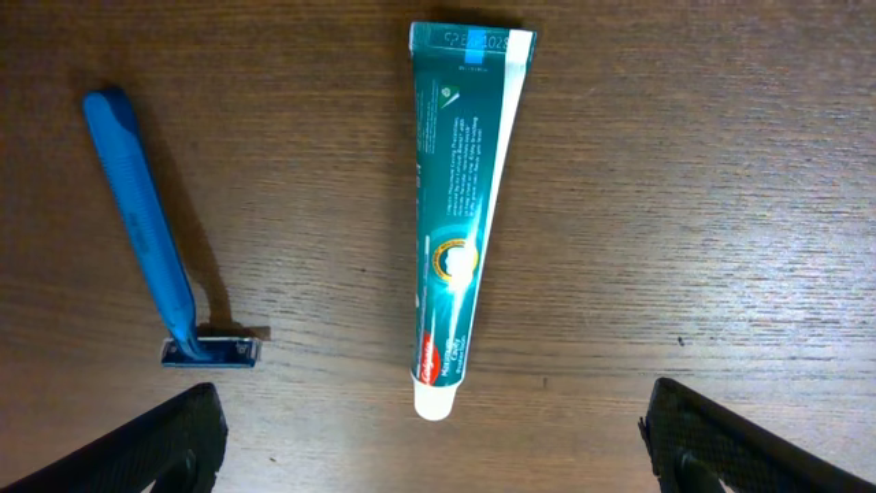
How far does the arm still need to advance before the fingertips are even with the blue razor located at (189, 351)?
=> approx. 6.9 cm
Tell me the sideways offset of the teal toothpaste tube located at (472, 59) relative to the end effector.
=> right: 1.0 cm
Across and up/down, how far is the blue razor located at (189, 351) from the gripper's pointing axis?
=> left: 9.9 cm, down: 4.2 cm
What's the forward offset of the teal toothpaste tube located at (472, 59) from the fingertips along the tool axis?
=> approx. 6.1 cm
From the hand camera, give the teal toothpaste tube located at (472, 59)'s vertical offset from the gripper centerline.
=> up: 6.5 cm
